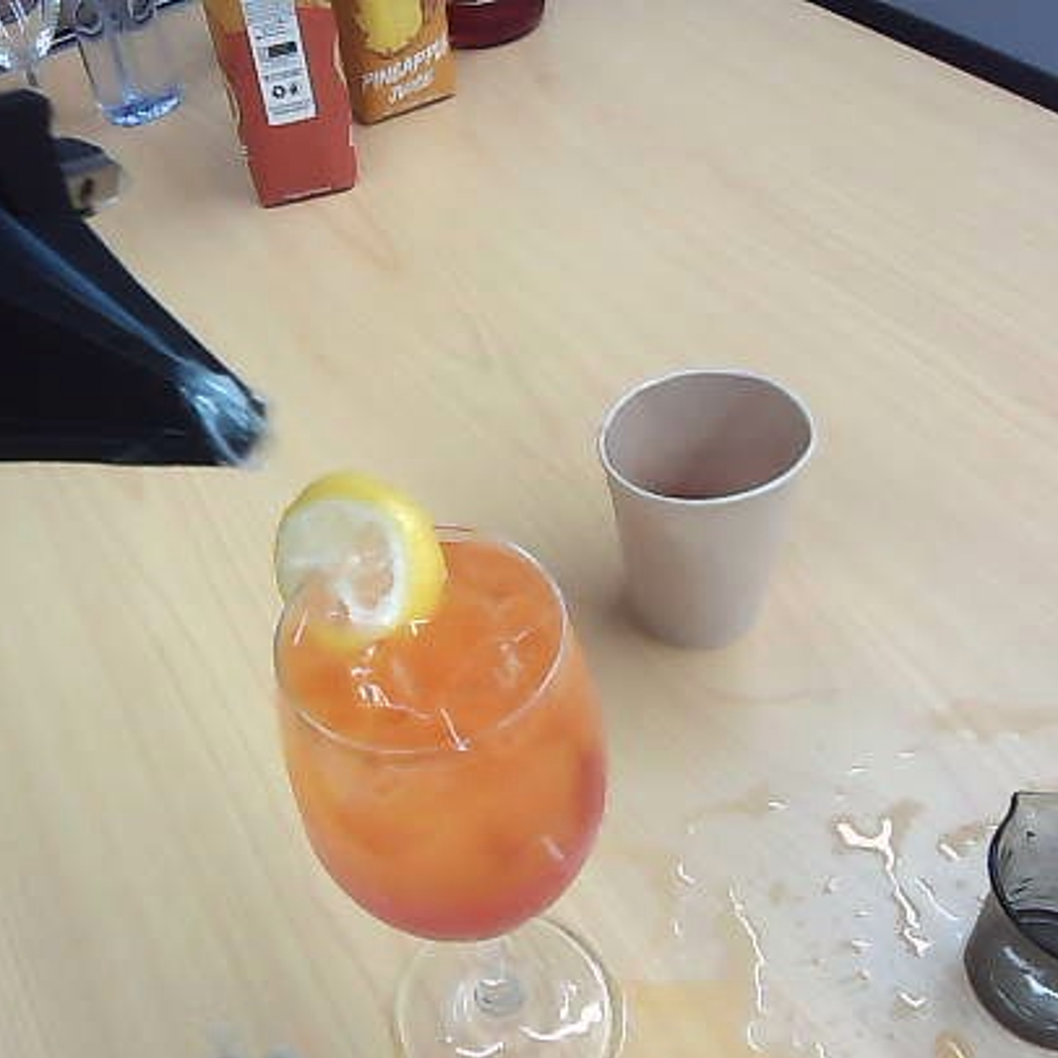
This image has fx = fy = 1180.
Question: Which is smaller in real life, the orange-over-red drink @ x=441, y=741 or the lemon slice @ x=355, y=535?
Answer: the lemon slice

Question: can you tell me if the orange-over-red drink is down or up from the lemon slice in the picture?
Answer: down

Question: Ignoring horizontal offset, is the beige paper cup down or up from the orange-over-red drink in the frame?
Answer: up

